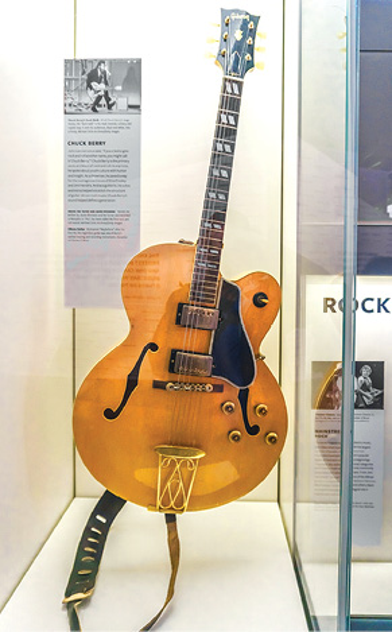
camera depth of the small photograph on panel at (x=103, y=86) (meters) = 1.73
the information placard at (x=100, y=178) distance from the photo of man playing guitar at (x=100, y=86) (meters) = 0.18
the point at (x=100, y=159) → the small photograph on panel at (x=103, y=86) length (meters) = 0.15
the photo of man playing guitar at (x=100, y=86) depth (from camera) (meters) = 1.74
the guitar string at (x=200, y=256) camera range (meters) = 1.70
camera range to the electric guitar at (x=191, y=353) (meters) = 1.71
